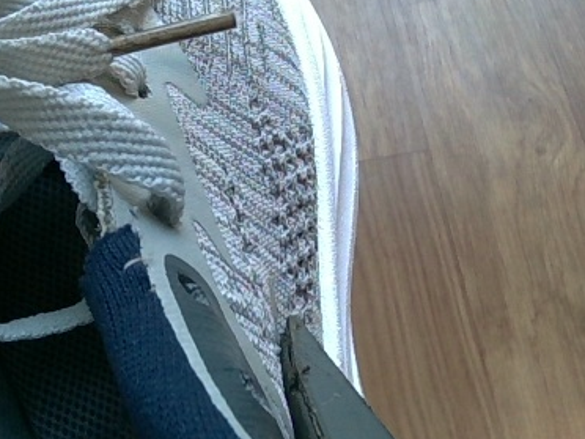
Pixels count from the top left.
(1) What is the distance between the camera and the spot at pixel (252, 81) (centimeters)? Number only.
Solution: 12.6
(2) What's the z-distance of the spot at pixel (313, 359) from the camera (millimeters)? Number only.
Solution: 81
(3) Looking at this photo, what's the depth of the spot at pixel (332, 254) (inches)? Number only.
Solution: 4.7
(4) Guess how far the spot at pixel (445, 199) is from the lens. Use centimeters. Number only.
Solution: 51.4
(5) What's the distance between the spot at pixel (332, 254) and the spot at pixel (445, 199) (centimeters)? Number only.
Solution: 41.1
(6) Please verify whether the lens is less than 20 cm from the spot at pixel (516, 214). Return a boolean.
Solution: False
